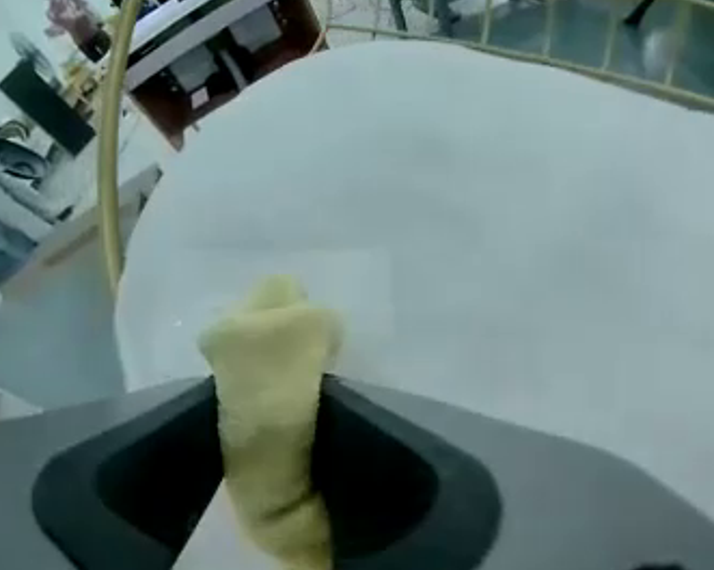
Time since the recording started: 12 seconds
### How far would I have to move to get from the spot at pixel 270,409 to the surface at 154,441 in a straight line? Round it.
4 centimetres

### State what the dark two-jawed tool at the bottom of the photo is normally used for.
Gripping and holding objects

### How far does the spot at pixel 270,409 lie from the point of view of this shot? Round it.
10 centimetres

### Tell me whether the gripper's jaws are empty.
No, the jaws are holding something.

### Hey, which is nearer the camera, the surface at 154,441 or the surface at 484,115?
the surface at 154,441

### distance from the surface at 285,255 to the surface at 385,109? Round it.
10 centimetres

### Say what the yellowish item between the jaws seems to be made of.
It seems to be made of a soft, fabric-like material.

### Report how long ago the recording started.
12 seconds

